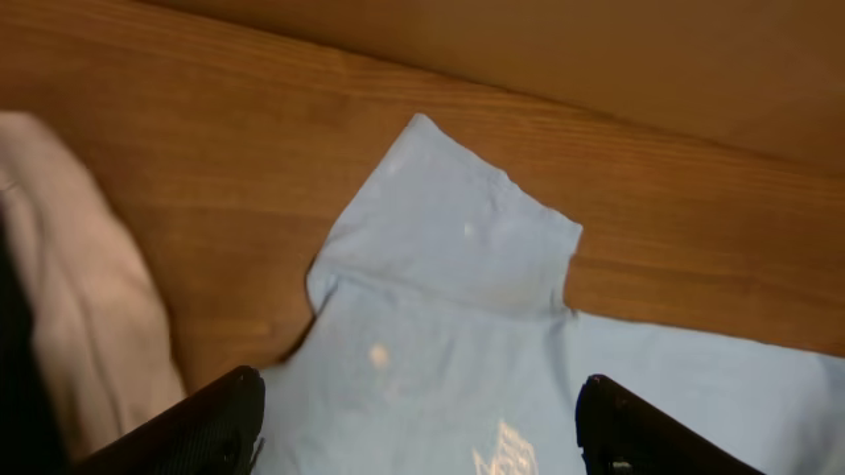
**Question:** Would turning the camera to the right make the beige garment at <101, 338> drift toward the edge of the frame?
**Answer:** Yes

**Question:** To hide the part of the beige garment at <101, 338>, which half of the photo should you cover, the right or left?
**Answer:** Left

